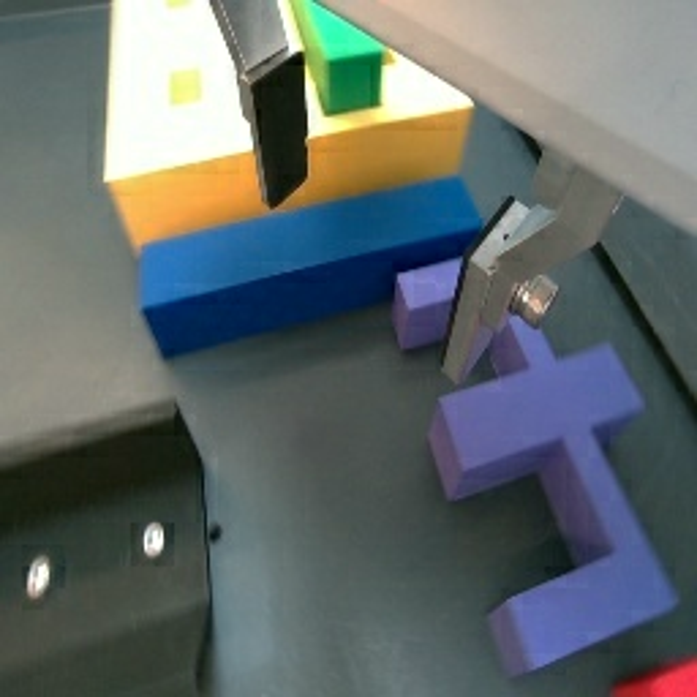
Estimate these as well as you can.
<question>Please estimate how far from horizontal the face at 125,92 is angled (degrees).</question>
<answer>3°</answer>
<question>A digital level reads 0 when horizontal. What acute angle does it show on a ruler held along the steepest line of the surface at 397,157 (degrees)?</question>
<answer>90°</answer>
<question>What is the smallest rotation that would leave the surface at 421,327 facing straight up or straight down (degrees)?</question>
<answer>89°</answer>
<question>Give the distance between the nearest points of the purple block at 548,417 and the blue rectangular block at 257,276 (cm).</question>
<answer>4.6 centimeters</answer>
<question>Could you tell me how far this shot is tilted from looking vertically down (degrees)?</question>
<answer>35°</answer>
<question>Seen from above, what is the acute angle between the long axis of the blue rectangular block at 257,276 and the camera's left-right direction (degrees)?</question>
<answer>15°</answer>
